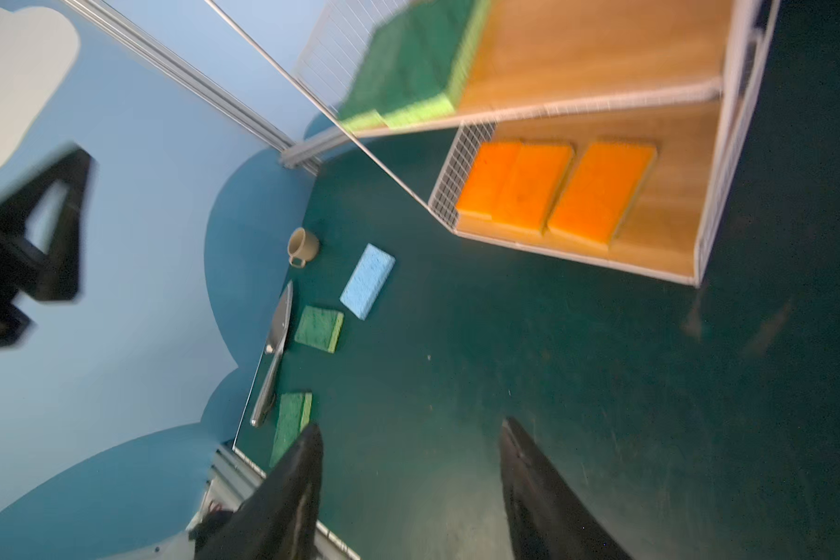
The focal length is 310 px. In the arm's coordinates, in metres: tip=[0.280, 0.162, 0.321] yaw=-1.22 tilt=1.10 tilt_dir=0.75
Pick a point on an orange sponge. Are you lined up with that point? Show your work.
Orange sponge: at (614, 164)
Going straight down, the gripper lands at: (600, 447)
Gap right in the image: about 0.093 m
Gap up in the image: about 0.271 m
Image right, in the arm's axes = (cos(yaw), sin(yaw)) = (cos(-1.22), sin(-1.22)) = (0.344, -0.939)
Image up, in the arm's axes = (-sin(yaw), cos(yaw)) = (0.939, 0.344)
Move = gap right * image right + gap up * image up = 0.093 * (0.344, -0.939) + 0.271 * (0.939, 0.344) = (0.286, 0.006) m
New position = tip + move = (0.280, 0.162) + (0.286, 0.006) = (0.566, 0.168) m
Length of the move = sqrt(0.286^2 + 0.006^2) = 0.286 m
Lined up (within 0.02 m)? 0.286 >= 0.02, so no
